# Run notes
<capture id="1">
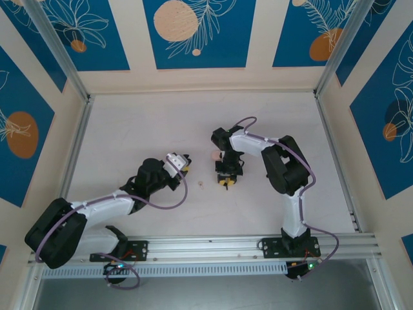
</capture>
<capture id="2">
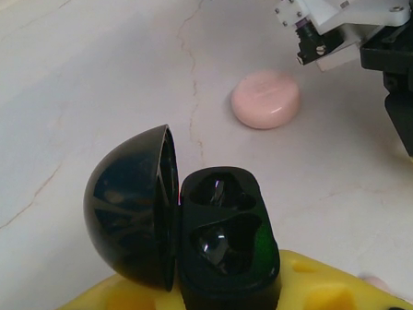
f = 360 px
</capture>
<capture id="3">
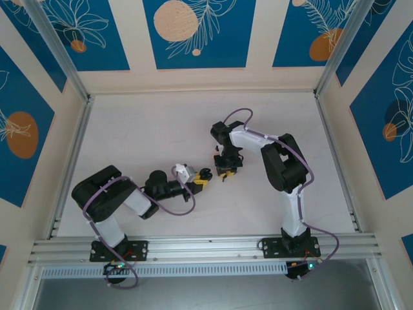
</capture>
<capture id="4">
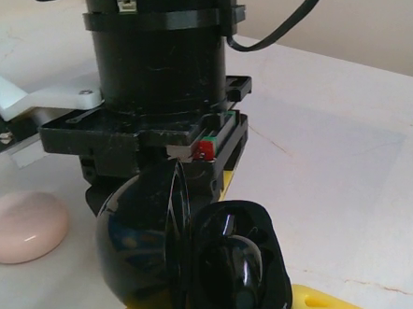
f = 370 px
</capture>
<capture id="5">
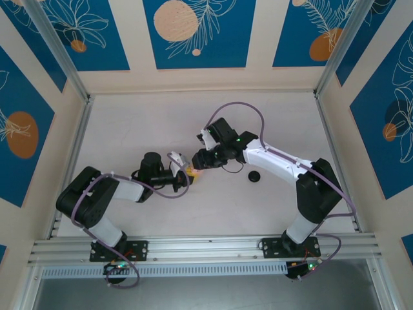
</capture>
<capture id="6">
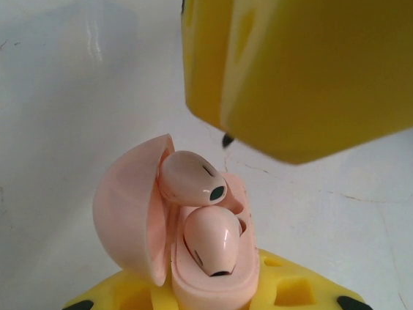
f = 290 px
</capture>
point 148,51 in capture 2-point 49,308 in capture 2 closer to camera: point 49,308 in capture 2
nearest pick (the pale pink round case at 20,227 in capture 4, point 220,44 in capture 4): point 220,44 in capture 4
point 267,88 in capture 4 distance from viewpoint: 447 millimetres
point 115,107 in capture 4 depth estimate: 159 millimetres
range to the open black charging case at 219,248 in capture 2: 78 millimetres
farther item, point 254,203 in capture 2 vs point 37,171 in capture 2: point 37,171 in capture 2
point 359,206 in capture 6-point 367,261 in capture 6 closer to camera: point 367,261 in capture 6
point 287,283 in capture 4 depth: 72 millimetres
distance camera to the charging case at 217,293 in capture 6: 57 millimetres
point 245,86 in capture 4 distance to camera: 196 millimetres
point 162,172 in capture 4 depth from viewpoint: 83 millimetres
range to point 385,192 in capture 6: 253 millimetres
